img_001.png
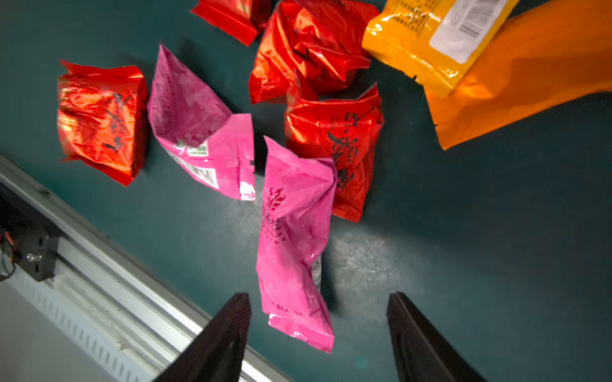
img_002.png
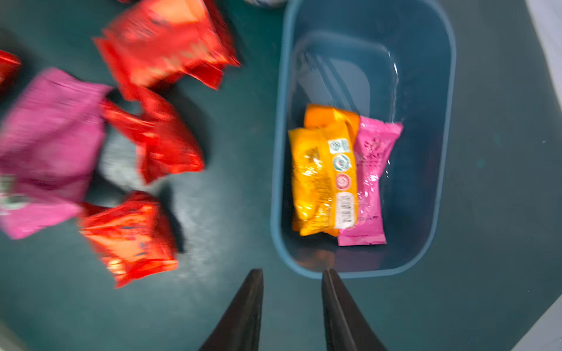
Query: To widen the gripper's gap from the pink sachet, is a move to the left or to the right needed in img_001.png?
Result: right
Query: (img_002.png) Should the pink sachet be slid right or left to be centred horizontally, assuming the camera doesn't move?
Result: left
